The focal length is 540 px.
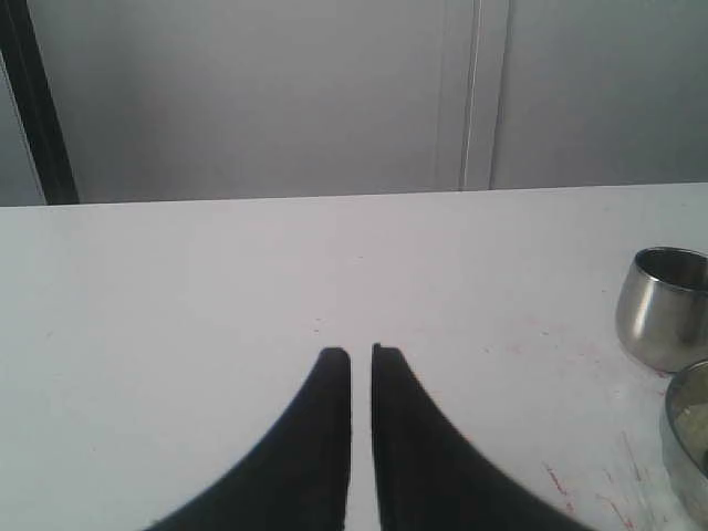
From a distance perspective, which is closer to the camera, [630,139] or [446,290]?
[446,290]

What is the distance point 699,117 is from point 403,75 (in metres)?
0.534

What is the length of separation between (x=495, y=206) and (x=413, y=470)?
0.645 meters

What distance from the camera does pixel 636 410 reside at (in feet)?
1.246

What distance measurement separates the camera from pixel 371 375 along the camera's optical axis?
0.095 meters

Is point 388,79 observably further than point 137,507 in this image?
Yes

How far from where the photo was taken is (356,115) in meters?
0.957

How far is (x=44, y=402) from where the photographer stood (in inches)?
15.65

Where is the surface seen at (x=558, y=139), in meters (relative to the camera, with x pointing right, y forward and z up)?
(0.373, 0.992, 0.183)

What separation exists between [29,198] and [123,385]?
0.667m

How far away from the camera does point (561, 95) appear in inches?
37.65

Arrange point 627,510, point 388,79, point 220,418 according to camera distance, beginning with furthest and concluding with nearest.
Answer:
point 388,79
point 220,418
point 627,510

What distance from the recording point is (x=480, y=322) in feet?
1.544

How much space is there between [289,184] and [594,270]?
60.2 centimetres

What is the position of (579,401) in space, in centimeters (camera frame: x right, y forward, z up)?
(16.0, 38.8, -11.3)

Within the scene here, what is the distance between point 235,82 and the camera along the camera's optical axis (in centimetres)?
92.5

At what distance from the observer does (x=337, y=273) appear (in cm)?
54.6

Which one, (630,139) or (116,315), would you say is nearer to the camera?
(116,315)

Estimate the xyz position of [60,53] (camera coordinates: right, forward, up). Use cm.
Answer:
(-47.7, 90.1, 30.7)

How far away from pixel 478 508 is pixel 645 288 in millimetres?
407

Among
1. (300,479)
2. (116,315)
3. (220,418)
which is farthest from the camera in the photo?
(116,315)

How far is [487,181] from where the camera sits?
3.339 feet

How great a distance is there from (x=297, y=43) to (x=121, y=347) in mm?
619
